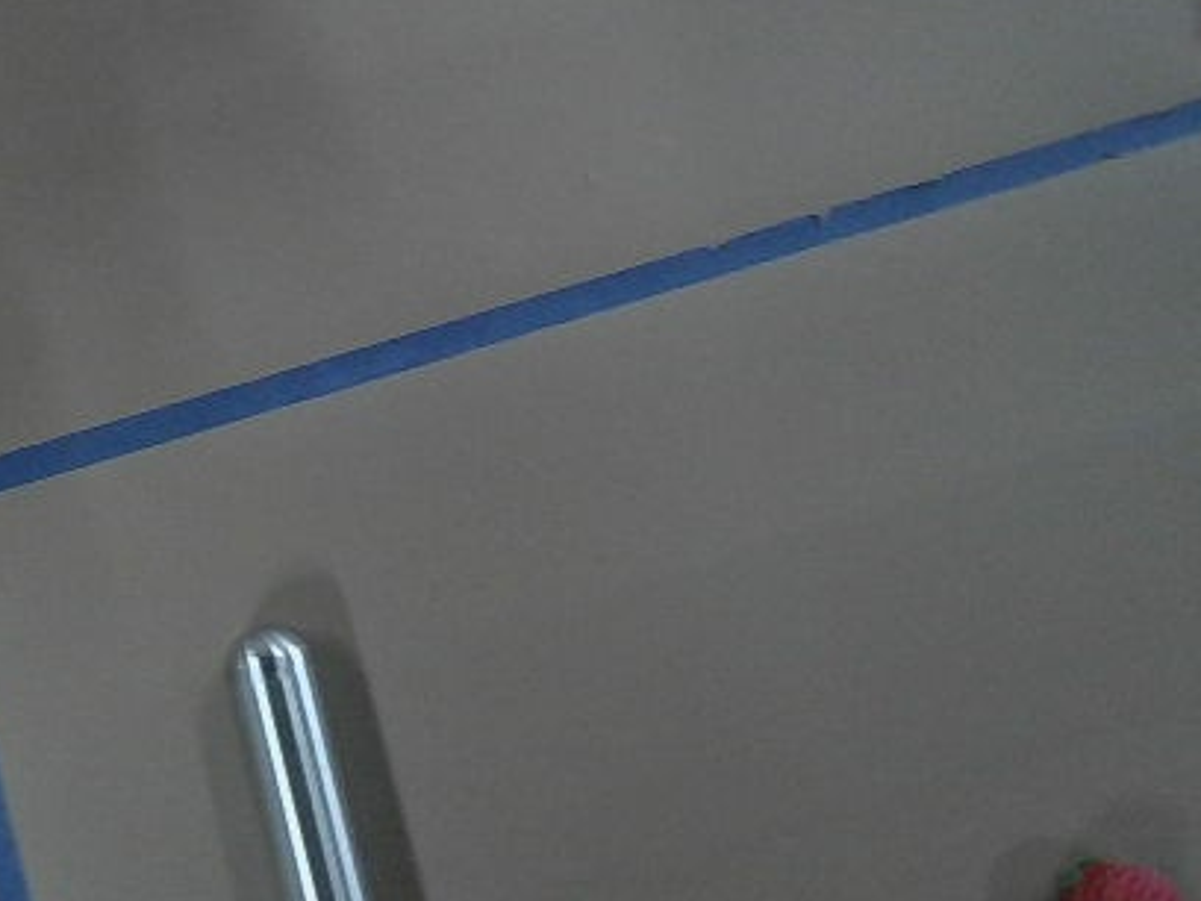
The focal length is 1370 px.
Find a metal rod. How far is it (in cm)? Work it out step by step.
Pixel: (278, 696)
Edge pixels: (283, 874), (358, 856)
Size in pixels = sqrt((358 - 283)**2 + (874 - 856)**2) = 77 px
Physical size ~ 2.0 cm
Depth = focal length * physical size / size in pixels = 1370 * 2.0 / 77 = 35.6 cm
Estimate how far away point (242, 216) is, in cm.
38.5
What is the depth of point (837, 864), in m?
0.38
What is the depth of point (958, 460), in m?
0.39
